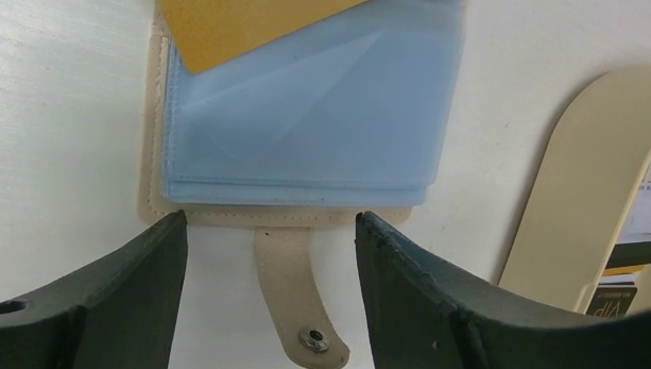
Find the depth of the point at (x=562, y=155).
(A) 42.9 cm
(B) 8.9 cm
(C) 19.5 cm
C
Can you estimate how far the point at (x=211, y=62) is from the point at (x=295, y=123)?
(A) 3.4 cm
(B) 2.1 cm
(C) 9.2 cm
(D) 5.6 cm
A
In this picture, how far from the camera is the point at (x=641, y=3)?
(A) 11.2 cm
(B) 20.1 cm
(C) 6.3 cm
B
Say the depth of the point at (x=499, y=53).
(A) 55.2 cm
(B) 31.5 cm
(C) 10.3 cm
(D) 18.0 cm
D
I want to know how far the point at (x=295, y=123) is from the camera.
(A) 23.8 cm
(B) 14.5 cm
B
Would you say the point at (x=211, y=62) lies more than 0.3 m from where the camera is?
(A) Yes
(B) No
B
